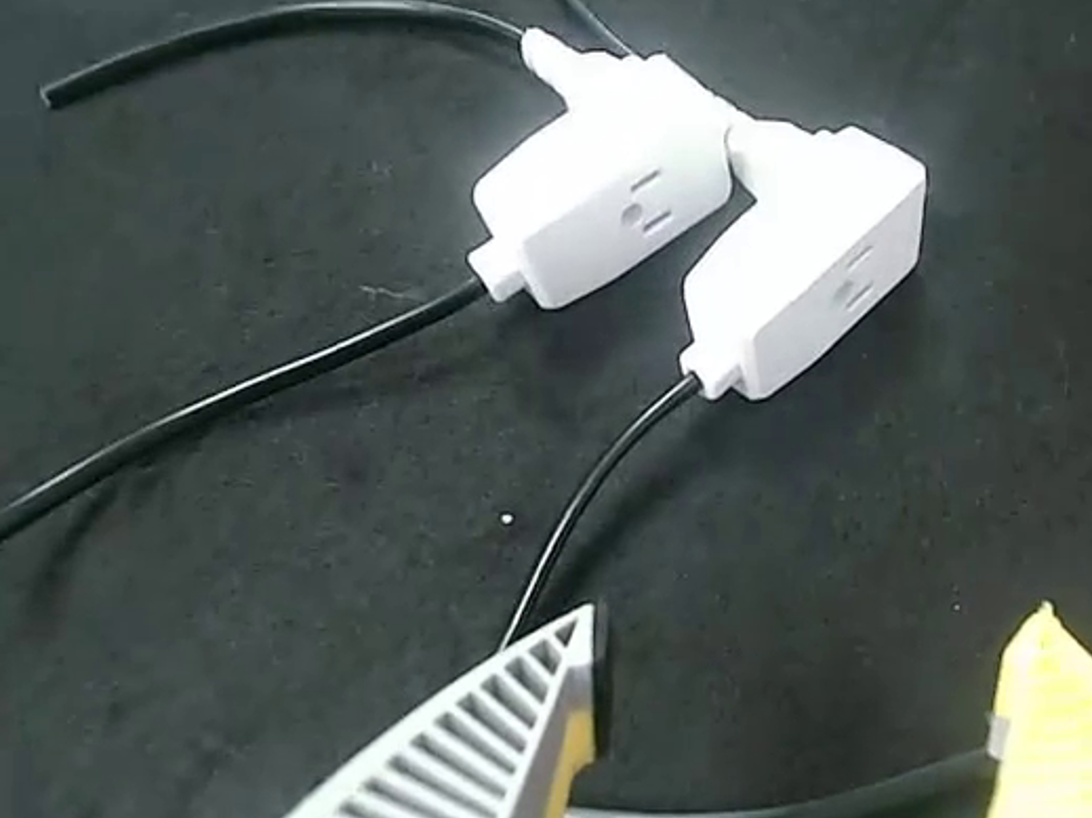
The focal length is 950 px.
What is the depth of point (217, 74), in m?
0.234
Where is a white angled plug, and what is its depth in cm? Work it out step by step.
Pixel: (825, 244)
Opposite edges: (761, 398), (843, 130)
Size in pixels = √((843 - 761)² + (398 - 130)²) = 280 px
Actual size ≈ 5.3 cm
Distance from the camera = focal length × actual size / size in pixels = 950 × 5.3 / 280 = 18.0 cm
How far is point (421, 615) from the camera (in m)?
0.183
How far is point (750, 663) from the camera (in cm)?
17.6
